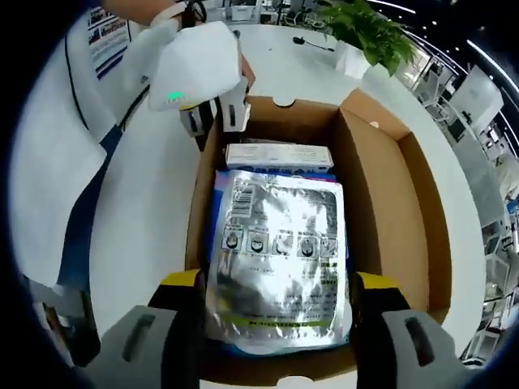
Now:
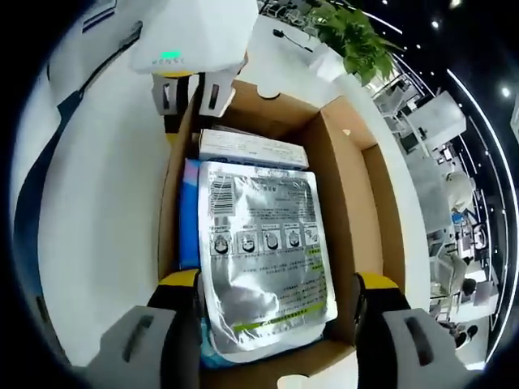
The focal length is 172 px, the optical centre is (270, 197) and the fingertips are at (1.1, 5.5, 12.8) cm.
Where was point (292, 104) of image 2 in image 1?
[310, 107]
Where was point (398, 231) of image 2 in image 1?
[443, 227]
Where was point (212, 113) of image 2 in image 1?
[235, 129]
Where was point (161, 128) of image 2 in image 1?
[196, 147]
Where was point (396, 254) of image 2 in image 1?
[443, 253]
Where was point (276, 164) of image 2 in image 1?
[299, 166]
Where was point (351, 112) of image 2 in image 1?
[372, 103]
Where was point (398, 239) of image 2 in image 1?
[444, 235]
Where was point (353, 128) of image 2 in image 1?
[380, 119]
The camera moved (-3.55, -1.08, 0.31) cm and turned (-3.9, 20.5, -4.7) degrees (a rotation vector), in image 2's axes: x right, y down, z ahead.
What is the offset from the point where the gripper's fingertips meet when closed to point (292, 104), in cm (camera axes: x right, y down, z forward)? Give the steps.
In image 1: (310, 107)
Lens distortion: too large to triangulate
Depth by eye: about 18.6 cm
Right of the camera: about 2.7 cm
Down from the camera: about -11.5 cm
Offset = (right, down, depth) - fingertips = (2.7, -11.5, 18.6) - (1.1, 5.5, 12.8) = (1.6, -17.0, 5.8) cm
Between the fingers? no
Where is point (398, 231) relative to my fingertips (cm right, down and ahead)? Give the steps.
In image 1: (443, 227)
Lens distortion: too large to triangulate
Depth by eye: about 22.1 cm
Right of the camera: about 21.1 cm
Down from the camera: about 5.5 cm
Offset = (right, down, depth) - fingertips = (21.1, 5.5, 22.1) - (1.1, 5.5, 12.8) = (20.0, 0.0, 9.3) cm
Between the fingers? no
